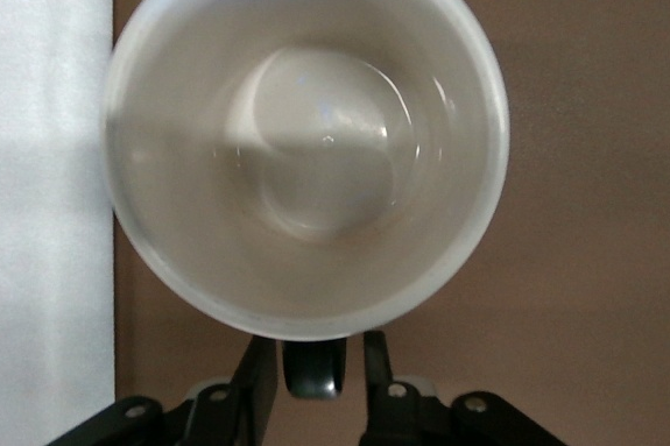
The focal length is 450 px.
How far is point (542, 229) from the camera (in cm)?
20.3
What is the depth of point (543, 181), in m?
0.202
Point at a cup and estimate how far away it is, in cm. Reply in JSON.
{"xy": [305, 121], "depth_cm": 18.0}
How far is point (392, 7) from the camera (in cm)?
13.6
